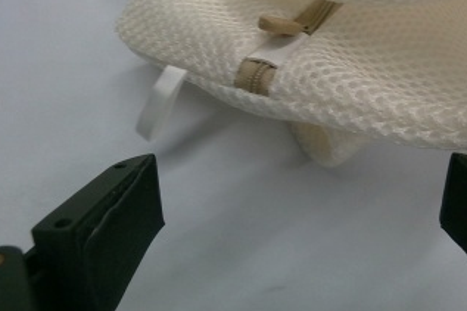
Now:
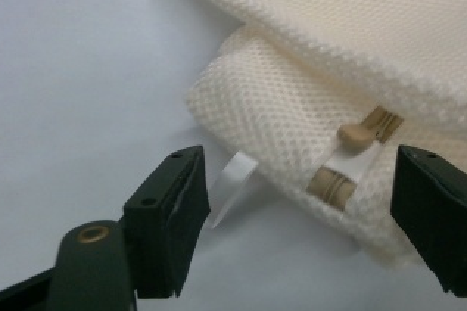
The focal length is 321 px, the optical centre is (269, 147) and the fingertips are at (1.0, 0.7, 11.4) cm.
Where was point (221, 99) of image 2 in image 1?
[146, 16]
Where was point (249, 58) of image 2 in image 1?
out of view
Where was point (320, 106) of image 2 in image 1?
[247, 10]
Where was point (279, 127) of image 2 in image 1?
[202, 30]
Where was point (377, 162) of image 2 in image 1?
[305, 48]
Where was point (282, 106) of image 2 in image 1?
[206, 13]
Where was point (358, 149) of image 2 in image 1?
[285, 41]
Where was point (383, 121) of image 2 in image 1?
[314, 19]
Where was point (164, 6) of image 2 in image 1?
out of view
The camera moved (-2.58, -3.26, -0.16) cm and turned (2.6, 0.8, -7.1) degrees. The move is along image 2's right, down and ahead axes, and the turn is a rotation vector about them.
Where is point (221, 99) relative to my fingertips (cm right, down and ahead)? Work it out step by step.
Match in image 1: (146, 16)
Lens distortion: small
With the camera's turn undone = (146, 16) rotated by (-2.6, -0.8, 7.1) degrees = (159, 18)
Parallax in y = 18 - 99 = -81 px
Pixels from centre = 18 - 147 = -129 px
Depth = (focal length * move down - pixels from centre * move ahead) / parallax = (321 * (-3.26) - (-129) * (-0.16)) / (-81) = (-1046.46 - 20.64) / (-81) = -1067.1 / (-81) = 13.2 cm
Right of the camera = (x - centre x) * depth / focal length = (221 - 269) * 13.2 / 321 = -2.0 cm
Down from the camera = (y - centre y) * depth / focal length = (99 - 147) * 13.2 / 321 = -2.0 cm
Offset = (right, down, depth) - fingertips = (-2.0, -2.0, 13.2) - (1.0, 0.7, 11.4) = (-3.0, -2.7, 1.8) cm
Would the fingertips close on that exact spot? no
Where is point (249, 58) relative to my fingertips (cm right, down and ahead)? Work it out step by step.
Match in image 1: out of view, so can't triangulate
Depth ≈ 14.6 cm
Right of the camera = (x - centre x) * depth / focal length = (249 - 269) * 14.6 / 321 = -0.9 cm
Down from the camera = (y - centre y) * depth / focal length = (58 - 147) * 14.6 / 321 = -4.0 cm
Offset = (right, down, depth) - fingertips = (-0.9, -4.0, 14.6) - (1.0, 0.7, 11.4) = (-1.9, -4.7, 3.2) cm
Would the fingertips close on that exact spot? no
